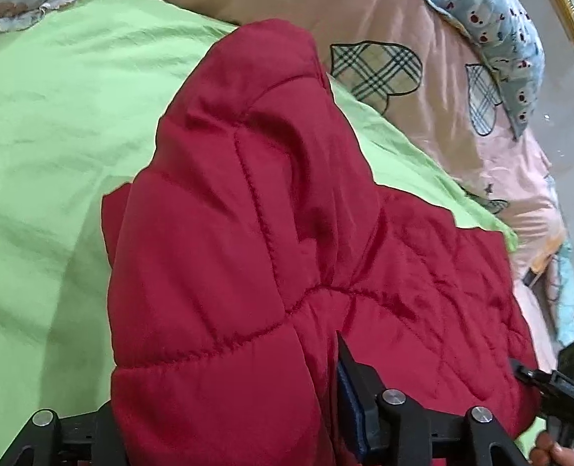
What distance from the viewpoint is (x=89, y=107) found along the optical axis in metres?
0.232

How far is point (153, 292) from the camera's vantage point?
0.259 ft

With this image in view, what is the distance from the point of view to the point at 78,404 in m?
0.116

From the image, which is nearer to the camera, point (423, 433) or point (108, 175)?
point (423, 433)

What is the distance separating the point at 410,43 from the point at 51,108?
22.31 inches

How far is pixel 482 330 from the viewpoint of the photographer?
0.786ft

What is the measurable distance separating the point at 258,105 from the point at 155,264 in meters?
0.072

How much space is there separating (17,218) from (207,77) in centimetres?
15.1

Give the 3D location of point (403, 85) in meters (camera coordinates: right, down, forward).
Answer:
(0.235, -0.293, 0.531)

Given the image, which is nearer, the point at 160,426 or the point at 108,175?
the point at 160,426

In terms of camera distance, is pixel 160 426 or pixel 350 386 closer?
pixel 160 426

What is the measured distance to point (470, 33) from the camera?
46.7 cm

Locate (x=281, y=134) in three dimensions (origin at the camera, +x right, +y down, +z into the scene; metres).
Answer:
(-0.002, -0.038, 0.116)

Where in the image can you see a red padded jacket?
(257, 269)

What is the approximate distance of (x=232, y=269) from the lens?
89 mm

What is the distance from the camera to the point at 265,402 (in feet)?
0.250

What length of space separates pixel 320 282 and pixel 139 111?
0.254m

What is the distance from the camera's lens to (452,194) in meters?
0.711
